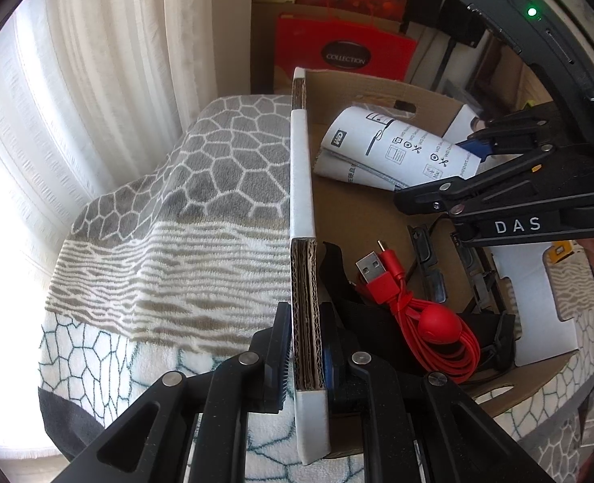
1. Please tell me the depth of point (377, 140) as seen from the camera.
Roughly 6.0 inches
2. Please tell me the depth of point (475, 298) as seen from the camera.
Roughly 5.4 inches
3. Please tell me the depth of point (265, 57) as seen from the camera.
Roughly 18.5 inches
4. Please tell me the depth of point (329, 195) as seen from the camera.
Roughly 7.2 inches
5. Please tell me the depth of point (176, 248) as seen from the camera.
Roughly 6.2 inches
6. Please tell me the depth of point (267, 172) as seen from the camera.
Roughly 7.6 inches
7. In this image, is point (300, 413) over 6 inches away from the camera? True or false?
False
